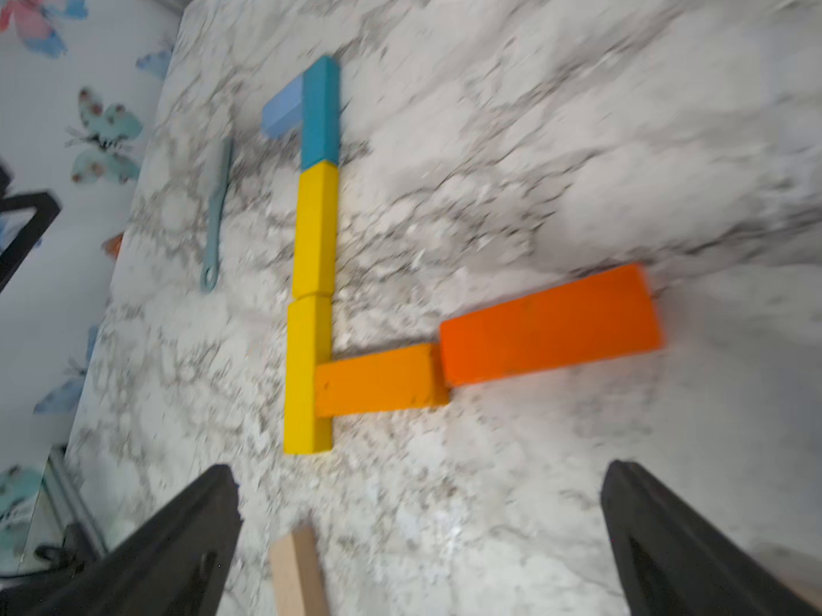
The coloured wooden building blocks near (x=315, y=225) — how far ahead of the fingertips along the approach axis?
=> 191 mm.
How far to the side of the end effector does the coloured wooden building blocks near (x=315, y=225) lie?
=> Left 70 mm.
